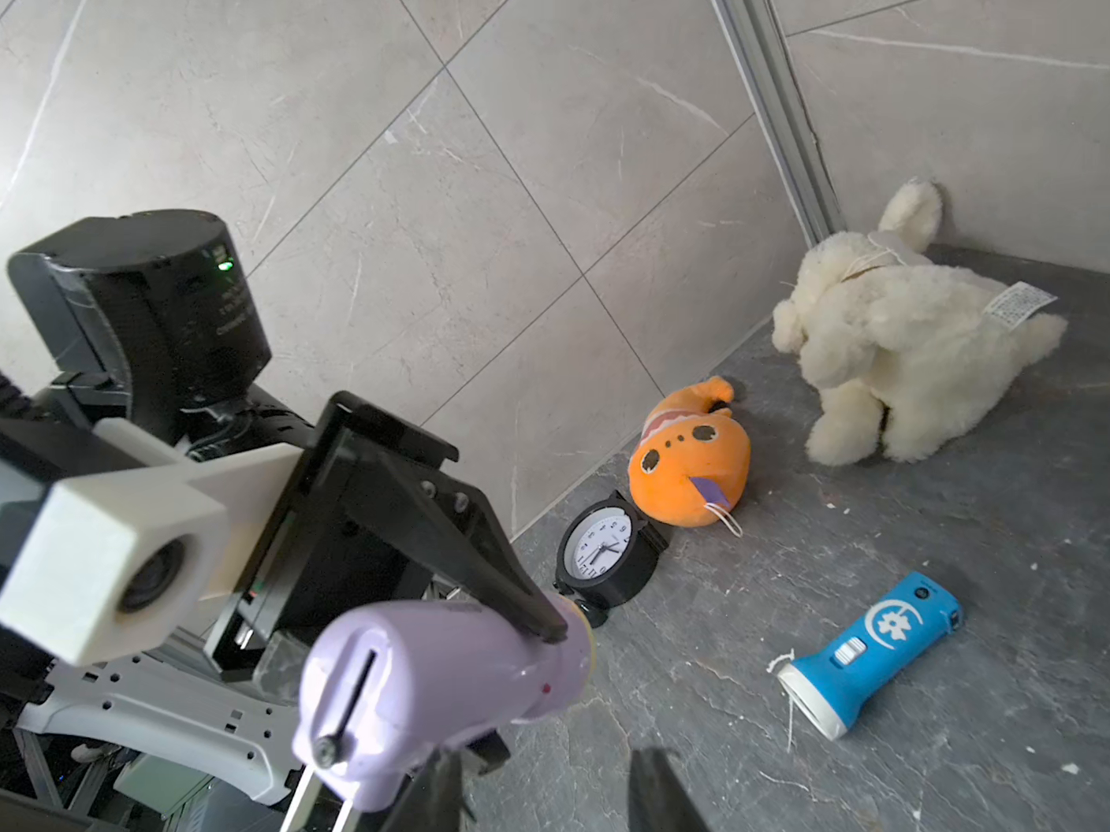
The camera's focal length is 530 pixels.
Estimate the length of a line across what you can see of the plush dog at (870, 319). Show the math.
Actual size: about 20.6 cm
Edges: (807, 254), (973, 426)
Apparent size = sqrt((973 - 807)^2 + (426 - 254)^2) = 239 px
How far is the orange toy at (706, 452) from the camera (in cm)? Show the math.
Actual size: about 10.1 cm
Edges: (640, 440), (749, 461)
Apparent size = sqrt((749 - 640)^2 + (461 - 440)^2) = 111 px
Distance = focal length * actual size / apparent size = 530 * 10.1 / 111 = 48.2 cm
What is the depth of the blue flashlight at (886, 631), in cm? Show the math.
Actual size: about 11.6 cm
Edges: (801, 711), (937, 584)
Apparent size = sqrt((937 - 801)^2 + (711 - 584)^2) = 186 px
Distance = focal length * actual size / apparent size = 530 * 11.6 / 186 = 33.1 cm
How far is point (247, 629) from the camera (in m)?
0.19
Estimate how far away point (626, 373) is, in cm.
74.2
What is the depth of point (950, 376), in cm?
38.8
